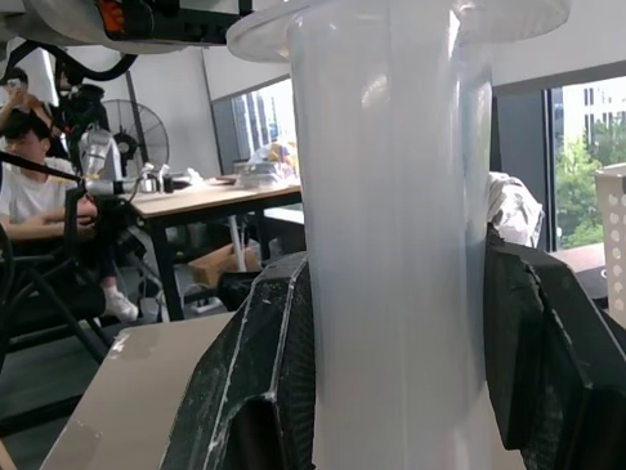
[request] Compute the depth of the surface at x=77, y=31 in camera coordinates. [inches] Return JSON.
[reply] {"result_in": 7.6}
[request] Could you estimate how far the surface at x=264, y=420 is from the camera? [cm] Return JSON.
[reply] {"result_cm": 6.2}
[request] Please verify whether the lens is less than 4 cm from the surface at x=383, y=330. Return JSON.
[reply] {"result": false}
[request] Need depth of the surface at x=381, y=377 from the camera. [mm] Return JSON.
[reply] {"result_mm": 84}
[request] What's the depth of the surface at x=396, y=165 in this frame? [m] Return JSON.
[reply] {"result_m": 0.077}
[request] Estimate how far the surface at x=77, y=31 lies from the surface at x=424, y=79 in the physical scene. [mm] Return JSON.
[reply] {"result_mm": 165}
